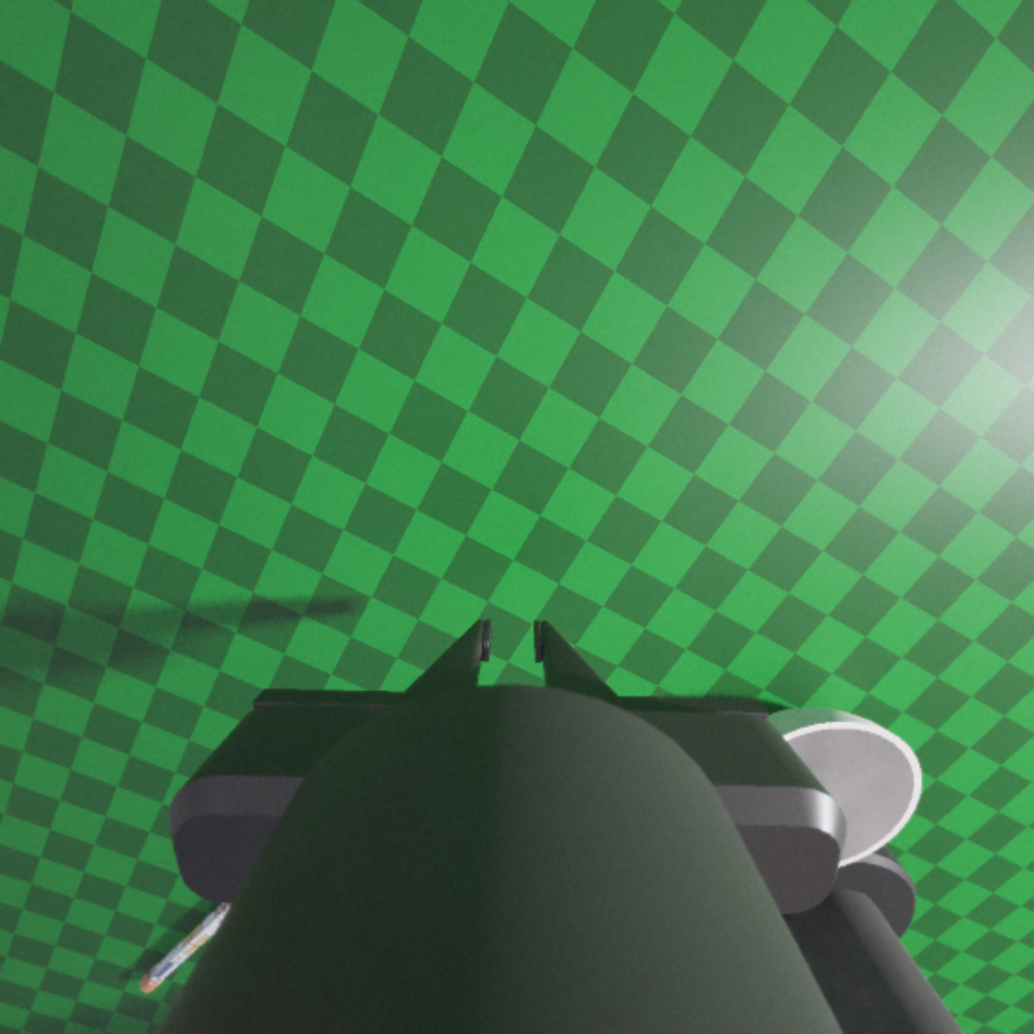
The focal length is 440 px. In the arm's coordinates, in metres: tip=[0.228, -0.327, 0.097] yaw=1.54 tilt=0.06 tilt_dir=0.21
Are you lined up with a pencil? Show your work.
Pencil: pixel (183, 949)
Going straight down, the gripper lands at: (512, 583)
Error right in the picture: about -0.177 m
Error up in the picture: about -0.224 m
Picture right, in the arm's axes = (cos(yaw), sin(yaw)) = (cos(1.54), sin(1.54)) = (0.031, 1.000)
Picture up, in the arm's axes = (-sin(yaw), cos(yaw)) = (-1.000, 0.031)
Move = error right * picture right + error up * picture up = -0.177 * (0.031, 1.000) + (-0.224) * (-1.000, 0.031) = (0.219, -0.184) m
New position = tip + move = (0.228, -0.327) + (0.219, -0.184) = (0.447, -0.511) m
Distance to move = sqrt(0.219^2 + (-0.184)^2) = 0.286 m
Lined up (within 0.02 m)? 0.286 >= 0.02, so no
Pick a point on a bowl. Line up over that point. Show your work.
Bowl: pixel (855, 772)
Going straight down, the gripper lands at: (512, 583)
Error right in the picture: about 0.166 m
Error up in the picture: about -0.091 m
Picture right, in the arm's axes = (cos(yaw), sin(yaw)) = (cos(1.54), sin(1.54)) = (0.031, 1.000)
Picture up, in the arm's axes = (-sin(yaw), cos(yaw)) = (-1.000, 0.031)
Move = error right * picture right + error up * picture up = 0.166 * (0.031, 1.000) + (-0.091) * (-1.000, 0.031) = (0.096, 0.163) m
New position = tip + move = (0.228, -0.327) + (0.096, 0.163) = (0.324, -0.164) m
Distance to move = sqrt(0.096^2 + 0.163^2) = 0.189 m
Lined up to begin with (within 0.02 m)? 0.189 >= 0.02, so no
